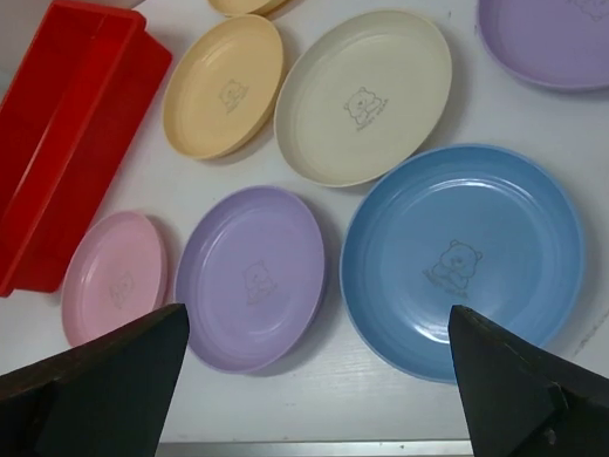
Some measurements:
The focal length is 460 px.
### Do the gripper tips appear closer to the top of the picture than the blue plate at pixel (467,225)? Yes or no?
No.

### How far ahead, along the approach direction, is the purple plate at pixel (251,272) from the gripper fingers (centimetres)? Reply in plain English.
Estimated 23 cm.

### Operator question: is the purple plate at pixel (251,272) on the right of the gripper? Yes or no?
No.

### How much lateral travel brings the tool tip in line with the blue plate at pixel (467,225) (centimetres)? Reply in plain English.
For the blue plate at pixel (467,225): 12 cm right.

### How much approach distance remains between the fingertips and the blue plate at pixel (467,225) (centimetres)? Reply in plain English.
About 19 cm along the axis.

